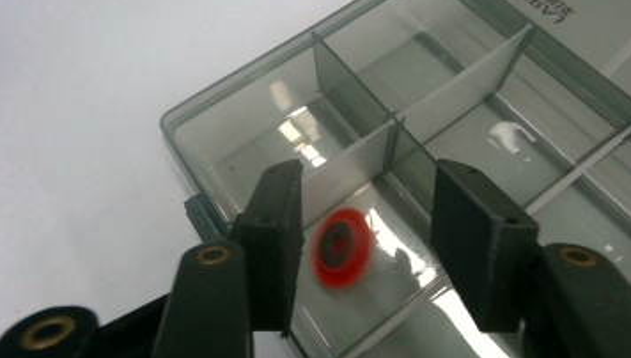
Input: Assess if point (77,117) is at a larger distance from the camera than point (383,224).
Output: Yes
Input: Assess if point (456,309) is at a larger distance from the camera than point (52,41).
Output: No
Input: Assess if point (436,27) is at a larger distance from the camera than point (346,249).
Output: Yes
